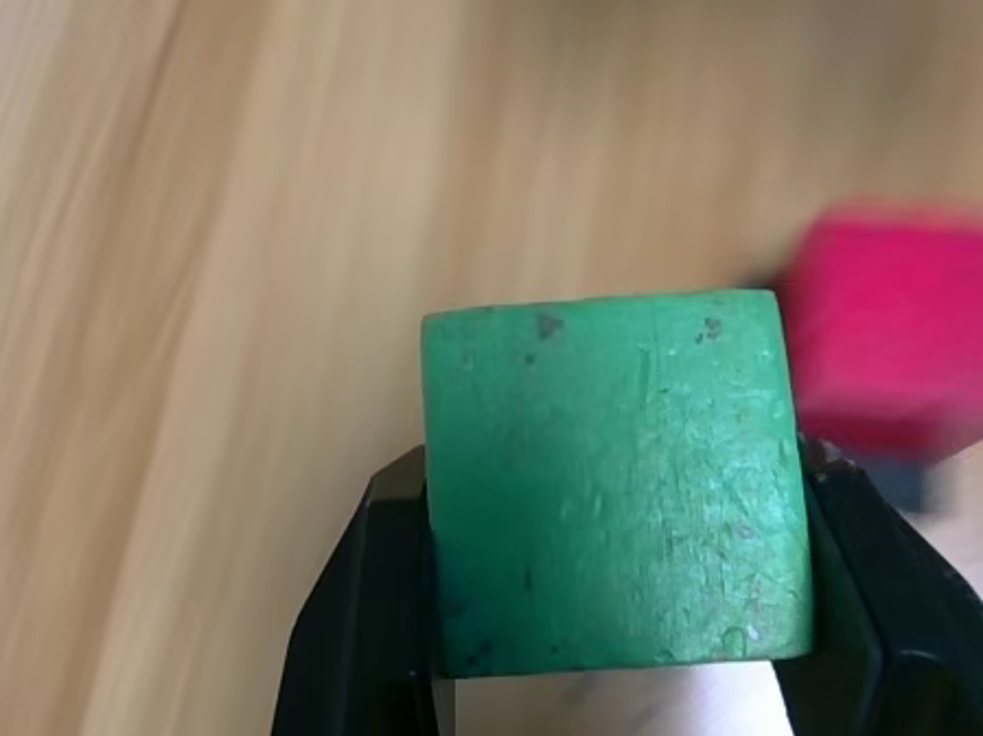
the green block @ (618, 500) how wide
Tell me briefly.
Around 1.7in across.
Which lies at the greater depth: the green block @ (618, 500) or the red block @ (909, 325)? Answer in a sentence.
I'd go with the red block.
